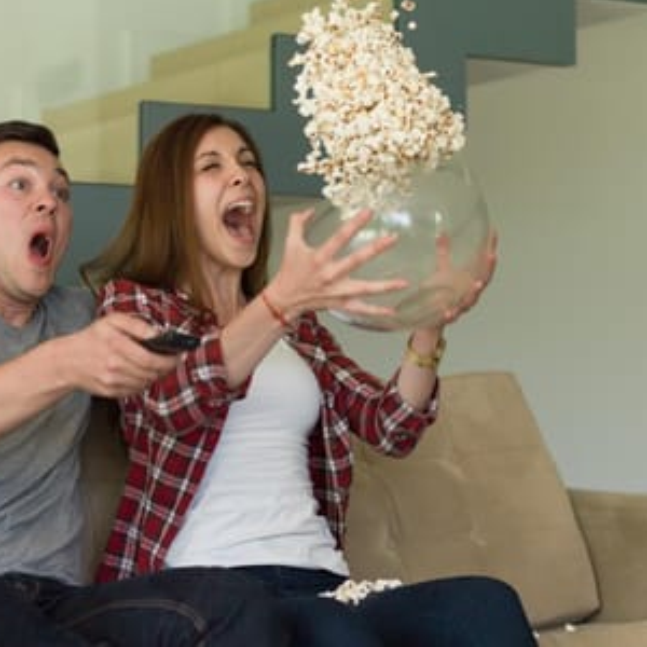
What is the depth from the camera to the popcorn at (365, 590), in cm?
240.8
